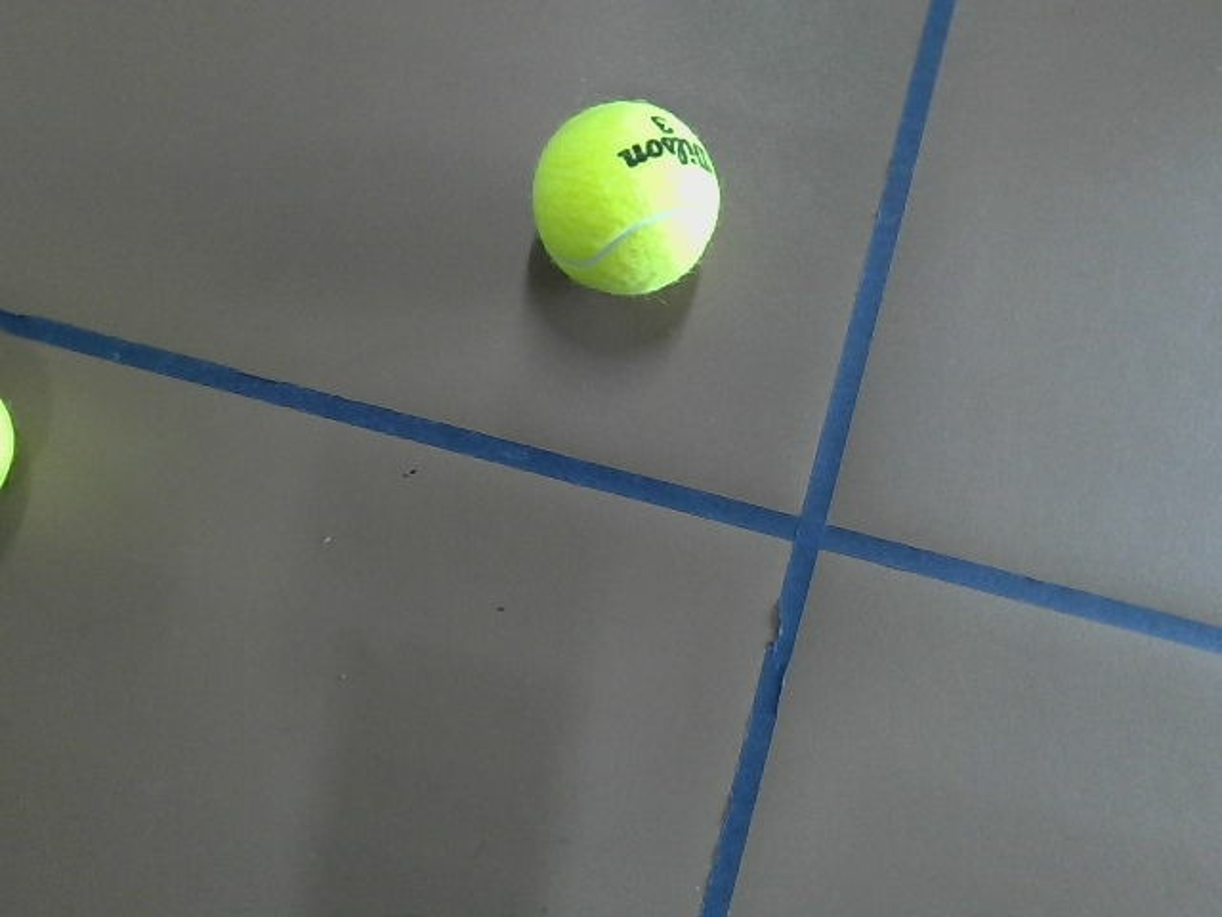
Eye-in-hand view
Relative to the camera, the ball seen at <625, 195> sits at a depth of 30 centimetres.
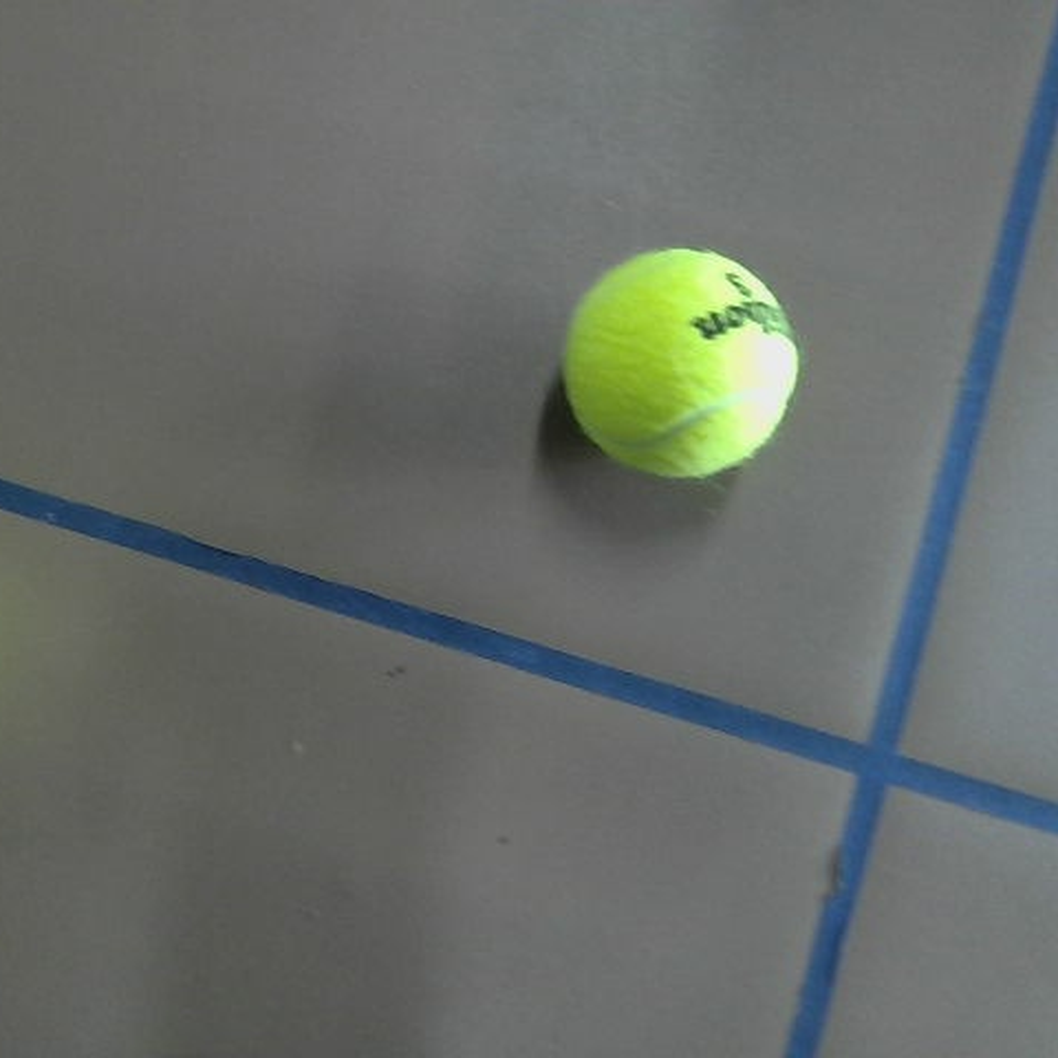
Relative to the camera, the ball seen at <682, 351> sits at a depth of 28 centimetres.
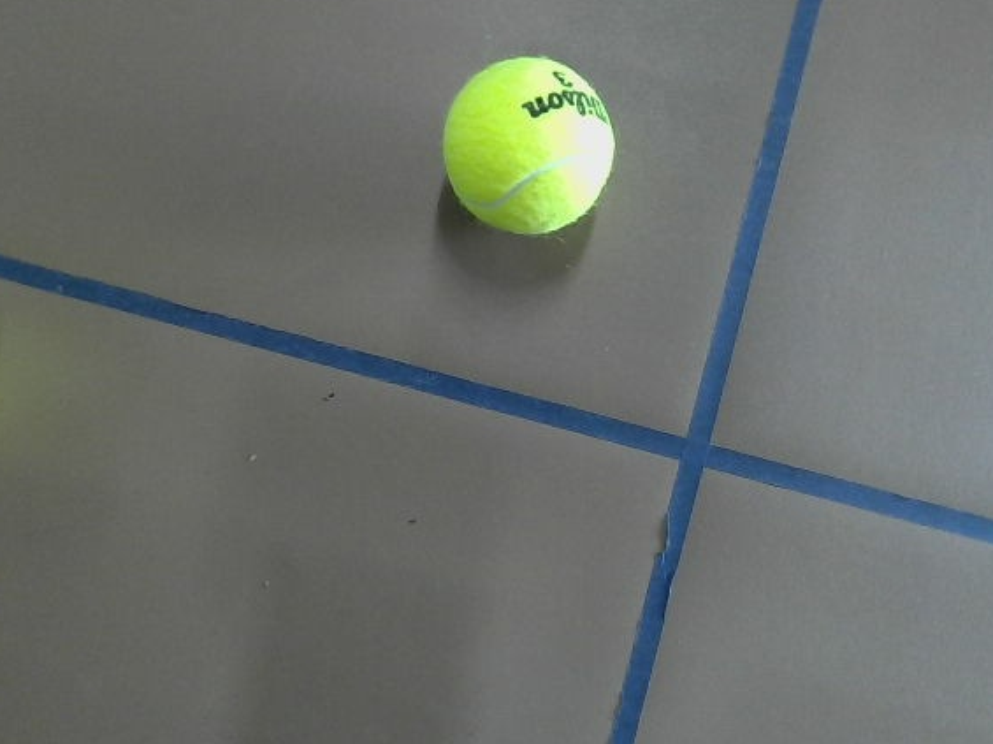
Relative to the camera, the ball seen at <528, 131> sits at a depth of 30 centimetres.
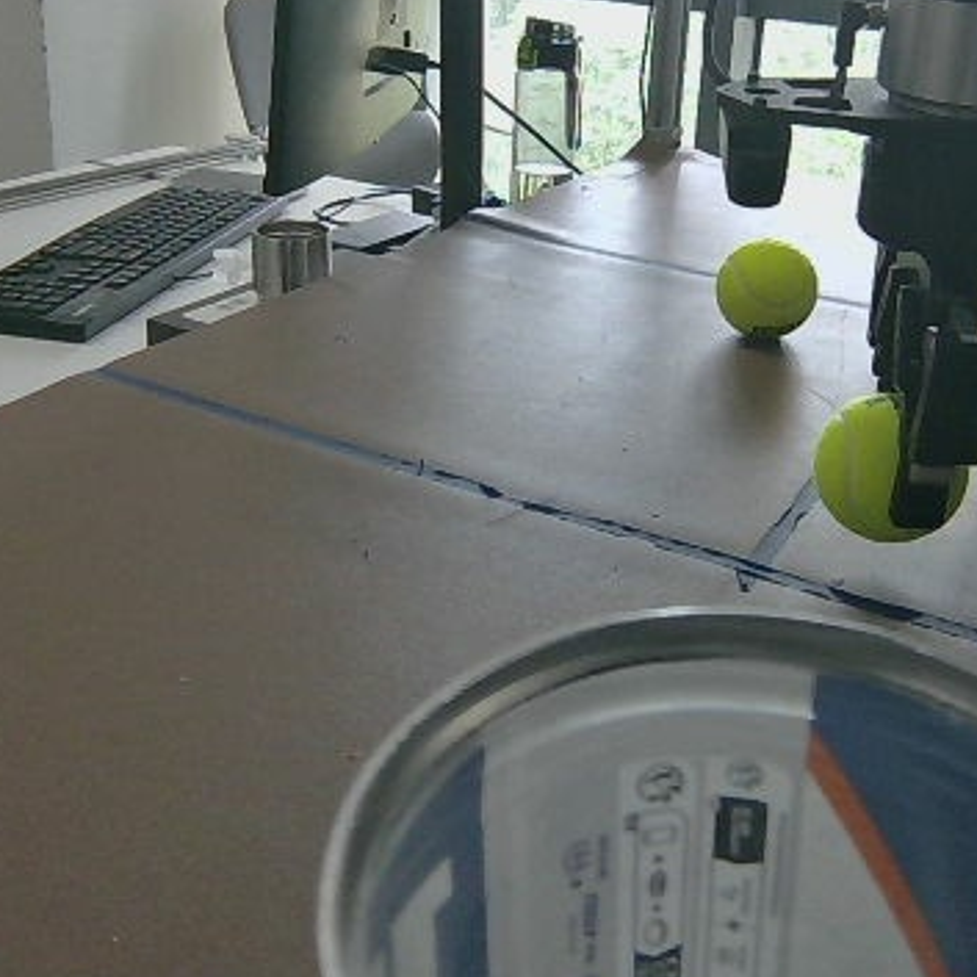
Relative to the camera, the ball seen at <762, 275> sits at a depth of 83 centimetres.
